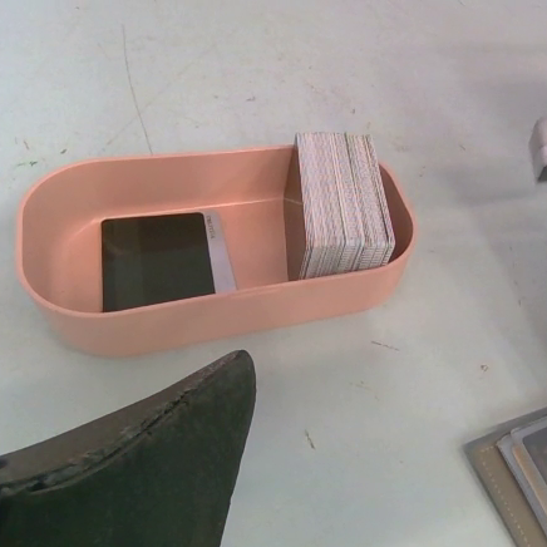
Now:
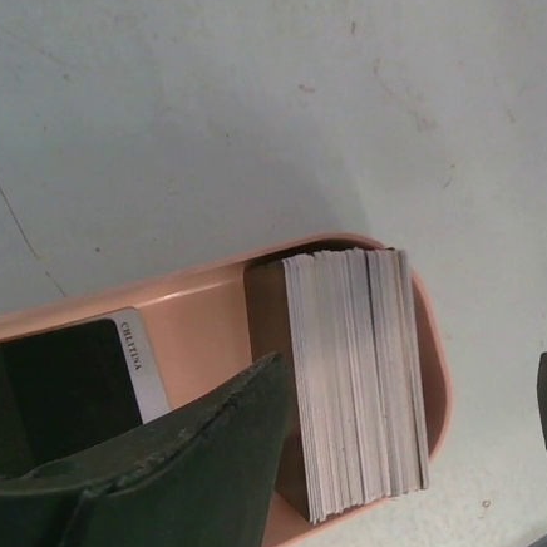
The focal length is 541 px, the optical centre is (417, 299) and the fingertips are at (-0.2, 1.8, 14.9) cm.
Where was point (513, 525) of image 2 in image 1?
[514, 389]
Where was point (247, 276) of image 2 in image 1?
[285, 196]
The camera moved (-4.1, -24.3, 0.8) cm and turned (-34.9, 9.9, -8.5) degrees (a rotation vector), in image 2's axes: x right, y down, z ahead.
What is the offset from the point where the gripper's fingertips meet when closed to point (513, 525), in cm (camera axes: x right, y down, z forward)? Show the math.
Same point in image 1: (514, 389)
Lens distortion: small
Corrected for the turn = (514, 389) rotated by (34.9, -9.9, 8.5) degrees = (432, 51)
Parallax in y = 51 - 525 = -474 px
Pixels from centre = 51 - 299 = -248 px
Depth = (focal length * move down - pixels from centre * move ahead) / parallax = (541 * (-24.3) - (-248) * 0.8) / (-474) = (-13146.3 - (-198.4)) / (-474) = -12947.9 / (-474) = 27.3 cm
Right of the camera = (x - centre x) * depth / focal length = (513 - 417) * 27.3 / 541 = 4.8 cm
Down from the camera = (y - centre y) * depth / focal length = (525 - 299) * 27.3 / 541 = 11.4 cm
Offset = (right, down, depth) - fingertips = (4.8, 11.4, 27.3) - (-0.2, 1.8, 14.9) = (5.0, 9.6, 12.4) cm
Between the fingers? no
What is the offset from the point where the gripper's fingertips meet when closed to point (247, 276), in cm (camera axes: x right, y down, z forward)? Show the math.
Same point in image 1: (285, 196)
Lens distortion: small
Corrected for the turn = (285, 196) rotated by (34.9, -9.9, 8.5) degrees = (152, -328)
Parallax in y = -328 - 276 = -604 px
Pixels from centre = -328 - 299 = -627 px
Depth = (focal length * move down - pixels from centre * move ahead) / parallax = (541 * (-24.3) - (-627) * 0.8) / (-604) = (-13146.3 - (-501.6)) / (-604) = -12644.7 / (-604) = 20.9 cm
Right of the camera = (x - centre x) * depth / focal length = (247 - 417) * 20.9 / 541 = -6.6 cm
Down from the camera = (y - centre y) * depth / focal length = (276 - 299) * 20.9 / 541 = -0.9 cm
Offset = (right, down, depth) - fingertips = (-6.6, -0.9, 20.9) - (-0.2, 1.8, 14.9) = (-6.4, -2.7, 6.0) cm
Between the fingers? no
